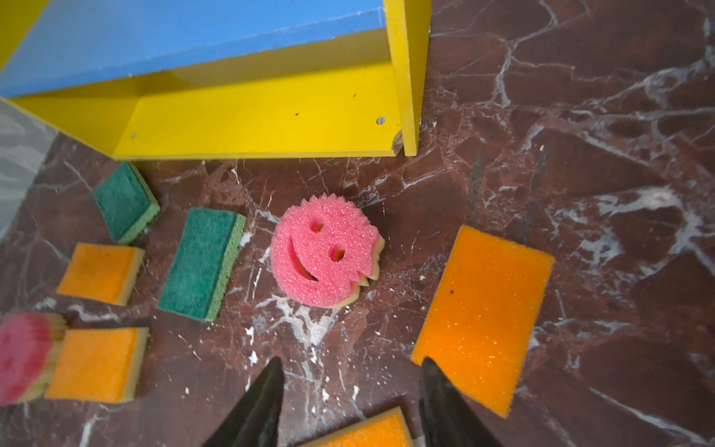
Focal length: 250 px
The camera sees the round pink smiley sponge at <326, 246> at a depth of 0.231 metres.
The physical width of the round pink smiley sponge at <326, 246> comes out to 0.098 metres.
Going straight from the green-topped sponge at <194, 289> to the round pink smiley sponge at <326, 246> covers 0.163 metres.
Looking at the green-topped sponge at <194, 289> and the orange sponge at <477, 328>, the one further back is the green-topped sponge.
